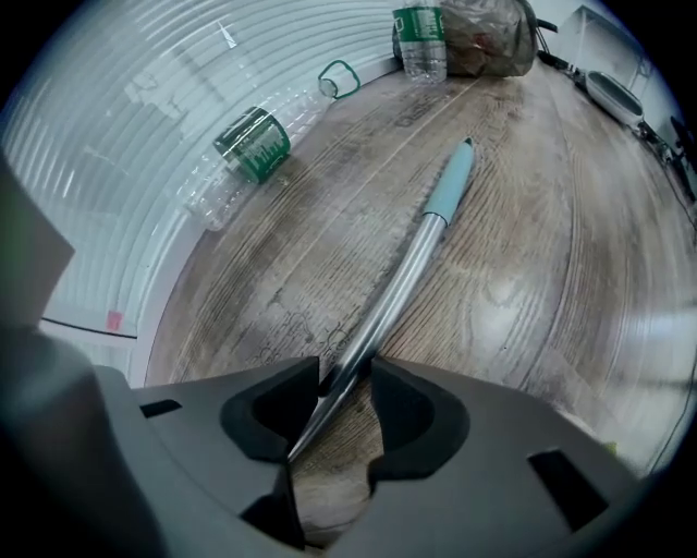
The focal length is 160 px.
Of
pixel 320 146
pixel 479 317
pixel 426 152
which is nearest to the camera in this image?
pixel 479 317

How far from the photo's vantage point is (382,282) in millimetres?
120

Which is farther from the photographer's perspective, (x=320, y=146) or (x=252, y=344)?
(x=320, y=146)

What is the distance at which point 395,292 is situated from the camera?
4.42 inches

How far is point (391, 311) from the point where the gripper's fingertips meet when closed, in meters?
0.047

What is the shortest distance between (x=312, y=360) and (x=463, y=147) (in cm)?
23.0

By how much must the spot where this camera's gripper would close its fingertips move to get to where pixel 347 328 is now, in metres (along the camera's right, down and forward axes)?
(0.007, -0.015, 0.012)

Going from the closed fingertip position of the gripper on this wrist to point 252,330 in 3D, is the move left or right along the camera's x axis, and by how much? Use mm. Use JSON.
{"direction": "left", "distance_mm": 87}

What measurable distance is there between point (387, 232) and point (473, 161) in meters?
0.122

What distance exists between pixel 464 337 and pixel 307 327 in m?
0.116

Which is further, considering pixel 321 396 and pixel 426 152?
pixel 426 152

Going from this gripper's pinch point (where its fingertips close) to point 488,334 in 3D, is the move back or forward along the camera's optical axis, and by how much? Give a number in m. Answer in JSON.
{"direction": "back", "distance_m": 0.019}

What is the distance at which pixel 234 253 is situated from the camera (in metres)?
0.184

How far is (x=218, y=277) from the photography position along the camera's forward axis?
0.599 feet

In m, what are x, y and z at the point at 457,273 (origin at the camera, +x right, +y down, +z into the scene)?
(0.078, -0.003, 0.104)

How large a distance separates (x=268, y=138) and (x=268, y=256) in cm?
15.1

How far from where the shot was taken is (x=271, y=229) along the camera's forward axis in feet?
0.566

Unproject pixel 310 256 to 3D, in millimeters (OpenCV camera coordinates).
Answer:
(-34, -19, 146)

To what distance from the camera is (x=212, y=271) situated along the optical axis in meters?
0.190

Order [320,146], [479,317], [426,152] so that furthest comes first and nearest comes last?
[320,146] → [426,152] → [479,317]

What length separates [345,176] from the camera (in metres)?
0.162

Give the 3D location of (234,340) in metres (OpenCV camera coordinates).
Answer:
(-0.120, 0.067, 0.148)

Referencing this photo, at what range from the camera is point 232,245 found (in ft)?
0.622

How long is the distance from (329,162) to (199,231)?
25.1cm

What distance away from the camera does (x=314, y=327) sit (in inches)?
5.01

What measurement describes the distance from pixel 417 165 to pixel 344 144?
10.5 centimetres

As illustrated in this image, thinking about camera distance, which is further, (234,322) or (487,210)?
(234,322)
